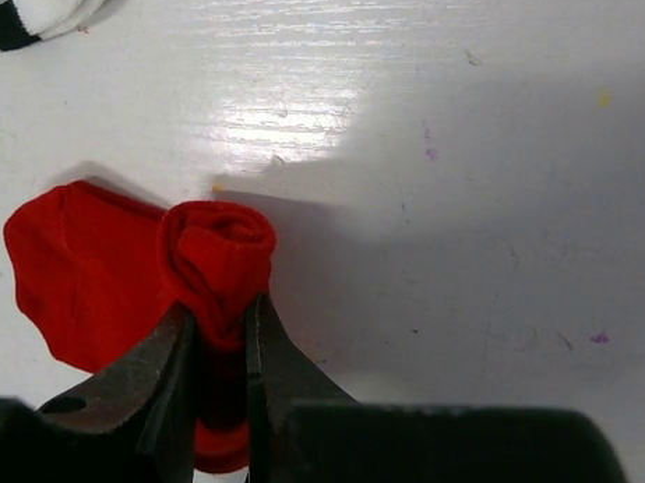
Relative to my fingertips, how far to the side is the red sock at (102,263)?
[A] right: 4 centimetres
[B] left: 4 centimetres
B
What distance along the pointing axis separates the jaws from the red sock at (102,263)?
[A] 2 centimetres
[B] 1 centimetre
A
